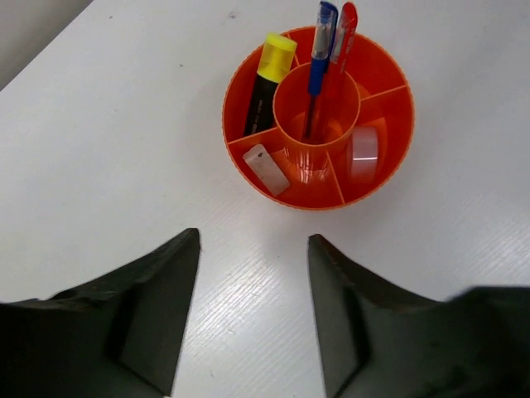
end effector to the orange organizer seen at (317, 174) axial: 14 cm
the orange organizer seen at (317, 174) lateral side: right
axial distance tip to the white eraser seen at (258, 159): 12 cm
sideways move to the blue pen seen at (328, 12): right 4 cm
